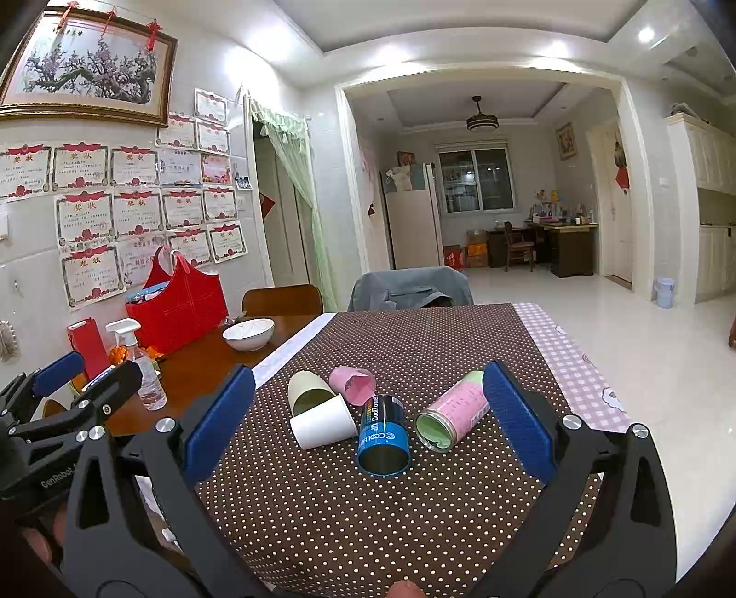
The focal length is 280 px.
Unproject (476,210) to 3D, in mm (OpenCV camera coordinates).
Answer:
(1969, -1344, 4818)

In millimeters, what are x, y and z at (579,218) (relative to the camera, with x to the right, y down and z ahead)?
(2987, -933, 3145)

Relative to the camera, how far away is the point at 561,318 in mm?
2128

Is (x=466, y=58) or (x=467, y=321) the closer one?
(x=467, y=321)

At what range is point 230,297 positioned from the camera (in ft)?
4.661

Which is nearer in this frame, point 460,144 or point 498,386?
point 498,386

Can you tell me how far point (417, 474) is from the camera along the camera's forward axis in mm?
298

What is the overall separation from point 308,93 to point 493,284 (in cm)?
319.8

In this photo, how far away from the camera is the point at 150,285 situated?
2.987 feet

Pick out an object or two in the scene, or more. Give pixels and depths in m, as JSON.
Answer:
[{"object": "brown dotted tablecloth", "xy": [350, 515], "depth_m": 0.242}, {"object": "white paper cup", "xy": [324, 422], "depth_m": 0.360}, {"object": "checked cloth", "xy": [570, 363], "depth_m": 0.444}, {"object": "pink cup", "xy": [353, 383], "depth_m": 0.467}, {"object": "pale green cup", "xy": [307, 390], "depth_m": 0.414}]

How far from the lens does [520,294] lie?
2.956 m

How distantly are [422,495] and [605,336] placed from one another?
2.266 m

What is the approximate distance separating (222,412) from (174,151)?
1445mm

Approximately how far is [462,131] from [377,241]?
122.58 inches

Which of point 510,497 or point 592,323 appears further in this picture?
point 592,323

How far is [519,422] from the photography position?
0.254 ft

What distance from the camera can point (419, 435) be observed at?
0.353 m

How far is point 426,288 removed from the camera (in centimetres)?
114.8
